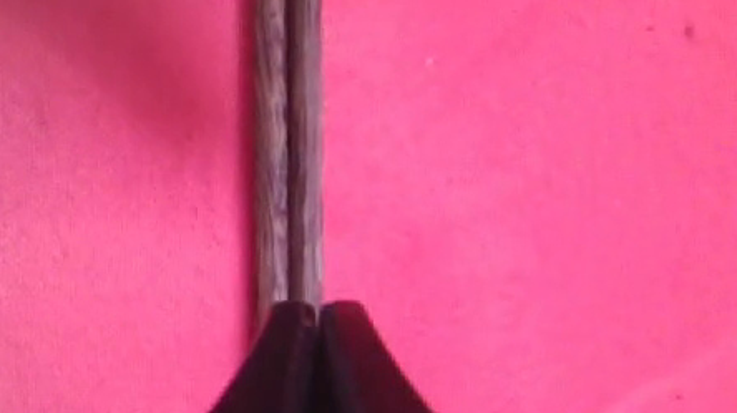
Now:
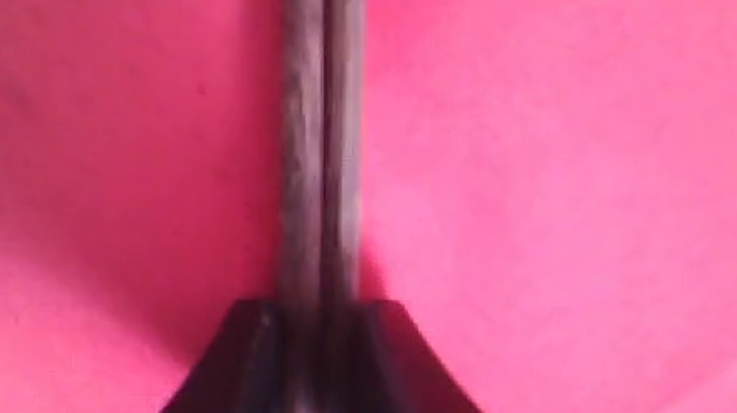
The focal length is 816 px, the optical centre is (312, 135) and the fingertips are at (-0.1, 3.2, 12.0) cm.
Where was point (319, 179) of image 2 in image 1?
[285, 216]
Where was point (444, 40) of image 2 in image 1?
[379, 123]
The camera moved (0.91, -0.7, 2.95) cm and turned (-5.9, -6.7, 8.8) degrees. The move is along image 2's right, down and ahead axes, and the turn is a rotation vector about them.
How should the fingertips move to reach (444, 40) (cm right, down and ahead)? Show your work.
Match in image 1: (379, 123)
Lens distortion: small
Without the rotation = (379, 123) rotated by (5.9, 6.7, -8.8) degrees = (468, 20)
Parallax in x = 468 - 444 = 24 px
Pixels from centre = 468 - 312 = 156 px
Depth = (focal length · move right - pixels from centre · move ahead) / parallax = (816 · 0.91 - 156 · 2.95) / 24 = (742.56 - 460.2) / 24 = 282.36 / 24 = 11.8 cm
Right of the camera = (x - centre x) · depth / focal length = (444 - 312) · 11.8 / 816 = 1.9 cm
Down from the camera = (y - centre y) · depth / focal length = (40 - 135) · 11.8 / 816 = -1.4 cm
Offset = (right, down, depth) - fingertips = (1.9, -1.4, 11.8) - (-0.1, 3.2, 12.0) = (2.0, -4.6, -0.2) cm
Between the fingers? no
